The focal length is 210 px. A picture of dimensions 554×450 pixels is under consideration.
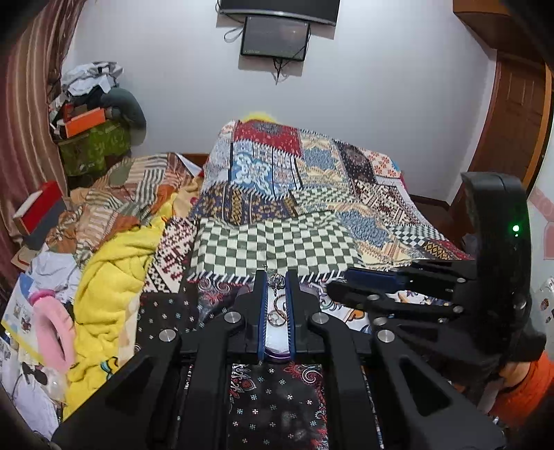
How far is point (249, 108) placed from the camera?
4.209 ft

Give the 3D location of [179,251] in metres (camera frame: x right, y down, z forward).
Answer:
(-0.156, 0.045, 0.309)

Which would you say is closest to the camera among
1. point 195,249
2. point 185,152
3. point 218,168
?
point 195,249

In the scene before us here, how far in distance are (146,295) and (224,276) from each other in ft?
0.381

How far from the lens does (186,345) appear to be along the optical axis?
0.210ft

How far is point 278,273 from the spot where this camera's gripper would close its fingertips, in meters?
0.165

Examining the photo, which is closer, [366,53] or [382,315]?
[382,315]

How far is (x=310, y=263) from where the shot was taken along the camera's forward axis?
299 mm

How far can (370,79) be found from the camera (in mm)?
1143

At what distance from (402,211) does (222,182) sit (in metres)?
0.572

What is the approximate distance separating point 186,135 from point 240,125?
2.851 feet

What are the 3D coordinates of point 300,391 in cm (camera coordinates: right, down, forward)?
(2.4, 17.7, 17.1)

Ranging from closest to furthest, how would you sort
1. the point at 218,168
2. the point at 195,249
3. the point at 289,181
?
the point at 195,249, the point at 218,168, the point at 289,181

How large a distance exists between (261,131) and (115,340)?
0.706 m

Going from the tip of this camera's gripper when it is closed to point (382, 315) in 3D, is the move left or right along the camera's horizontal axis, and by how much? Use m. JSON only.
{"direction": "right", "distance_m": 0.066}

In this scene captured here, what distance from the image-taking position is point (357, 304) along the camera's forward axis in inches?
5.34

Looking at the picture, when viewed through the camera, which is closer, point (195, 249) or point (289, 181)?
point (195, 249)

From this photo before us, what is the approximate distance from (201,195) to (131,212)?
29.5 centimetres

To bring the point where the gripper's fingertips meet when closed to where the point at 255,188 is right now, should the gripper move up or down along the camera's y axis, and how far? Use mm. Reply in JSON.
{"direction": "up", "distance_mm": 121}

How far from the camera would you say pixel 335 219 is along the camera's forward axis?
1.333 feet

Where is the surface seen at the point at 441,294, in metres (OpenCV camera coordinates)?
(0.126, 0.055, 0.122)

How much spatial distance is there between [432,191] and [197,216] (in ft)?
7.434

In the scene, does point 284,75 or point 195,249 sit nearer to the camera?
point 195,249

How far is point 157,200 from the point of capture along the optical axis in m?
0.719

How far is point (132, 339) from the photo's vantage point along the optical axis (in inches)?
7.95

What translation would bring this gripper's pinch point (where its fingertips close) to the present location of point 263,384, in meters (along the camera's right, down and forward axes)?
(-0.015, 0.134, 0.045)

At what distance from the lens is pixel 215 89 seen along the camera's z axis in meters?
1.167
